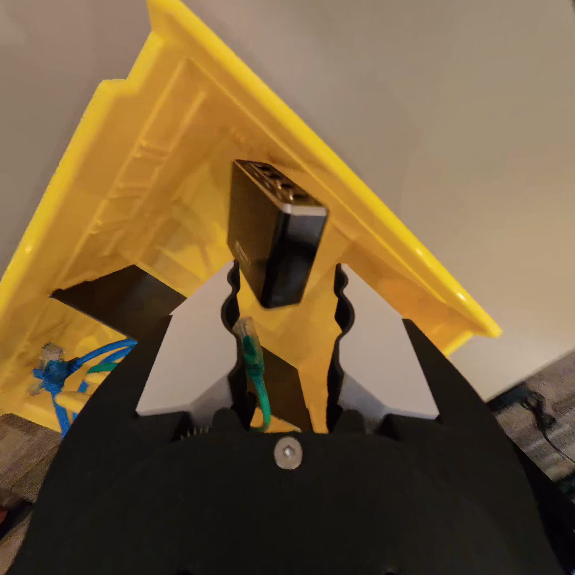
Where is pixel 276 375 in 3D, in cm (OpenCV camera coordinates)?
(-1.0, 8.0, 22.0)

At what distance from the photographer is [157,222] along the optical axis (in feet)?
0.61

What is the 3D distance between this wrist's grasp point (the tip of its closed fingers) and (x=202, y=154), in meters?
0.10

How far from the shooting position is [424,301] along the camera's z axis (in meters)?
0.18

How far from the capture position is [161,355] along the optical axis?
75mm

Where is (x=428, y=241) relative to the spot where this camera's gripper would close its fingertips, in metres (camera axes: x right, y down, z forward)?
(0.128, -0.027, 0.067)

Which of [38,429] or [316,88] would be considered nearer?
[316,88]

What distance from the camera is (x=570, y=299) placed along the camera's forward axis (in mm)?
250

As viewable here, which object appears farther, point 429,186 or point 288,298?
point 429,186

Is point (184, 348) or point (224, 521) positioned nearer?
point (224, 521)

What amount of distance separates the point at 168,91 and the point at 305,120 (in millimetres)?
106

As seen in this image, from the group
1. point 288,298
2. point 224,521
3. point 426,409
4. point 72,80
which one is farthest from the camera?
point 72,80

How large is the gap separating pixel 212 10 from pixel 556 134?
27.1cm

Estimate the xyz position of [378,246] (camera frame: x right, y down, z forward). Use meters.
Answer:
(0.057, -0.025, 0.151)

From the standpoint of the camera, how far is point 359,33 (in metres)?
0.16

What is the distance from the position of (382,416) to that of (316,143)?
0.320 feet

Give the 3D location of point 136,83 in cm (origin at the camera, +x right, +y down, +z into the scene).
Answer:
(-5.7, -7.8, 9.2)

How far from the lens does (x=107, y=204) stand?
0.400 ft

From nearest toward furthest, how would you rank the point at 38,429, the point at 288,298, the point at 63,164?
1. the point at 63,164
2. the point at 288,298
3. the point at 38,429

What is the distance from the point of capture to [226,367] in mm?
72

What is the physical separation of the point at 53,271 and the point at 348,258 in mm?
199

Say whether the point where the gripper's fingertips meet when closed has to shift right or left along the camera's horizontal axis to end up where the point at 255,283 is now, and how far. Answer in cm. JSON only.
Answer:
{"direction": "left", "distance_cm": 1.9}

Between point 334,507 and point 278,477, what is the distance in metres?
0.01

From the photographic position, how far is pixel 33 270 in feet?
0.36

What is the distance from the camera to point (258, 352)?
13.7cm

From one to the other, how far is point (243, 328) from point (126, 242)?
108 millimetres

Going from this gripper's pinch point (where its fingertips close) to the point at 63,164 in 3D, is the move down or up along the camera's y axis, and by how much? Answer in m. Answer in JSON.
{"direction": "up", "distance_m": 0.033}
